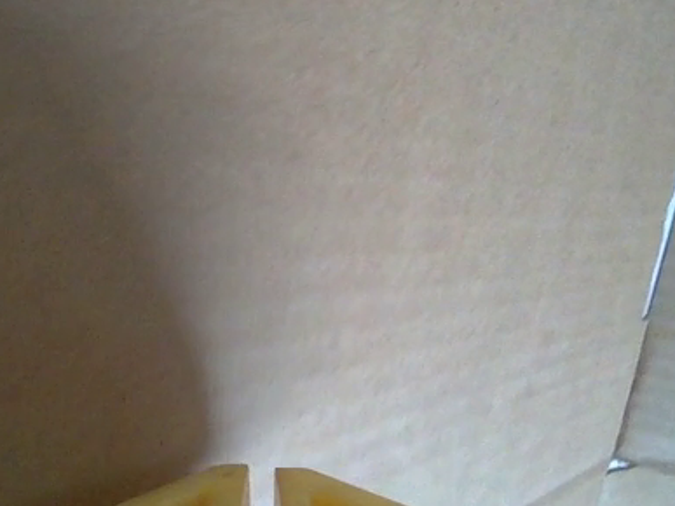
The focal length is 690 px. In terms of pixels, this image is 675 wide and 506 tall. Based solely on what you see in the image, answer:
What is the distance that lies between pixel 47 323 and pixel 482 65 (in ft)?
0.31

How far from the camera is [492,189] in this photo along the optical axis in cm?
14.8

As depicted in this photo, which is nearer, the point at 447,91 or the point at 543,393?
the point at 447,91

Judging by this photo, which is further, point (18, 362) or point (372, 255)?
point (372, 255)

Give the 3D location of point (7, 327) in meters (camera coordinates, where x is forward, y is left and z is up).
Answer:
(0.070, 0.035, -0.008)

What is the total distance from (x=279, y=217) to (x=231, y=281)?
0.041 feet

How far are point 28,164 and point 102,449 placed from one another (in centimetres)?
3.6

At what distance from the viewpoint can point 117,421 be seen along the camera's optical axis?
0.08 meters

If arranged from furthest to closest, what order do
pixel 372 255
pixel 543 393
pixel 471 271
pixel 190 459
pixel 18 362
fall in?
pixel 543 393 > pixel 471 271 > pixel 372 255 > pixel 190 459 > pixel 18 362

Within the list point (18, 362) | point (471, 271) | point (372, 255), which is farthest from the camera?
point (471, 271)

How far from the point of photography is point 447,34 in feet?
0.41

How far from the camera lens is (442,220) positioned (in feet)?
0.45

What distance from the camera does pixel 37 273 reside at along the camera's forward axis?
0.238ft

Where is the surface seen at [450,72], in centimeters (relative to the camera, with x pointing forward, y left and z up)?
(12.7, -2.0, 3.2)

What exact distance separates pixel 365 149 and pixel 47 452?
2.61 inches

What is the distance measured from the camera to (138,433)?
3.38 inches

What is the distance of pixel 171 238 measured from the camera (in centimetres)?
8.6

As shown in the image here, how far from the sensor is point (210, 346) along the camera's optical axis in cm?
9.3

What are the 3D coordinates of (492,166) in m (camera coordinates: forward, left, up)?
(0.146, -0.031, 0.018)

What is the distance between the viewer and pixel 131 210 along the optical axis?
81 mm

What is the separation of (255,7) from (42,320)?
0.05 metres

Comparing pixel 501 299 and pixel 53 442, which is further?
pixel 501 299
